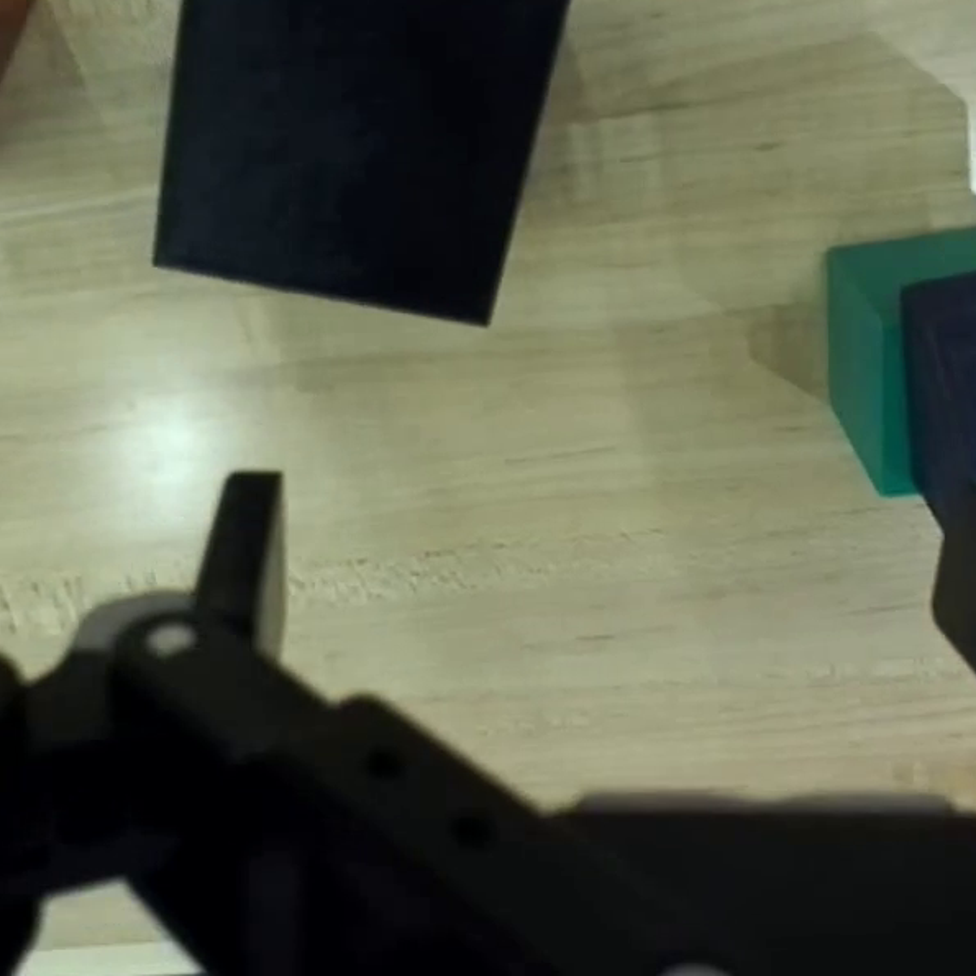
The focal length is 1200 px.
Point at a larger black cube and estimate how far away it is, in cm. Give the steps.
Location: (368, 38)
Opposite edges: (175, 65), (535, 133)
Size in the image = √((535 - 175)² + (133 - 65)²) = 366 px
Physical size ≈ 6.5 cm
Depth = focal length × physical size / size in the image = 1200 × 6.5 / 366 = 21.3 cm
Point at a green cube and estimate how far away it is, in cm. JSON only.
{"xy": [871, 374], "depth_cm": 26.6}
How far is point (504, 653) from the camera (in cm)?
35.3
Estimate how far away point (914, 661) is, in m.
0.351
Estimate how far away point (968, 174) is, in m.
0.286
